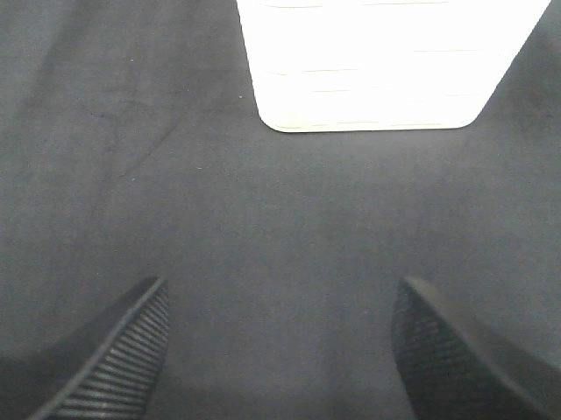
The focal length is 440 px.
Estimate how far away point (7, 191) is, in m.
0.395
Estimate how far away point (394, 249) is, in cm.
35.7
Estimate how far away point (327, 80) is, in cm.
36.1
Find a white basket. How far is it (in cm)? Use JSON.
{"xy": [387, 69], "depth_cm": 35.1}
